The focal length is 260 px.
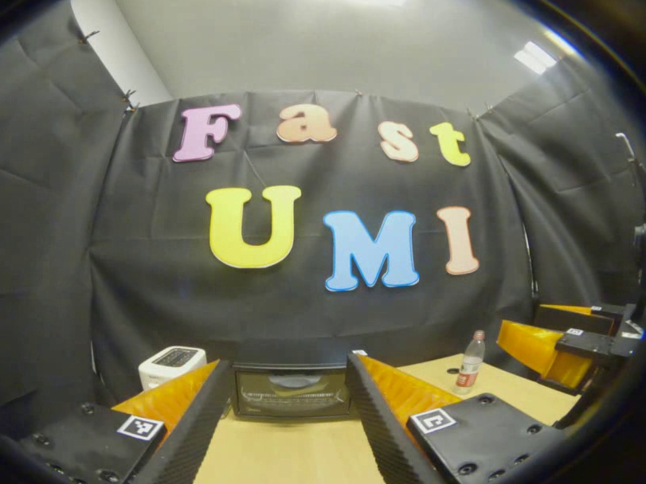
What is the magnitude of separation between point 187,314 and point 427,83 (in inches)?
108.10

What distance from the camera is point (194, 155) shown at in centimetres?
95.6

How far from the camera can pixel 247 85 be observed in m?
2.08

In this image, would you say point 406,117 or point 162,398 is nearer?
point 162,398

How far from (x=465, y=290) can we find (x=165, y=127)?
5.287ft

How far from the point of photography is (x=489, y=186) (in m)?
1.11

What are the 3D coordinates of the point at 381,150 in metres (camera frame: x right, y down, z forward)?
(0.275, -0.465, 1.062)

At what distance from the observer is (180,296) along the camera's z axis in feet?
2.62

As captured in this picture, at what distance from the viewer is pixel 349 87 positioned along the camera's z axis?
82.31 inches

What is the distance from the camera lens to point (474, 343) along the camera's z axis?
1.780 ft

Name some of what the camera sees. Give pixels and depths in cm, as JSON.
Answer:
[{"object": "closed oven", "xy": [291, 389], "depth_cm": 48.8}]

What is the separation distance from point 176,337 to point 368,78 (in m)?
2.68

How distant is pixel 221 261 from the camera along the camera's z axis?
844 mm

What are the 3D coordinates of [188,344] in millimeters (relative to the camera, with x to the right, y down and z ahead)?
(-492, 443, 789)

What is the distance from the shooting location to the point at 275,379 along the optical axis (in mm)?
484

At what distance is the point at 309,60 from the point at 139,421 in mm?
2636

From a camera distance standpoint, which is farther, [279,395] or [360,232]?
[360,232]

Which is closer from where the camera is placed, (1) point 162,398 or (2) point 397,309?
(1) point 162,398
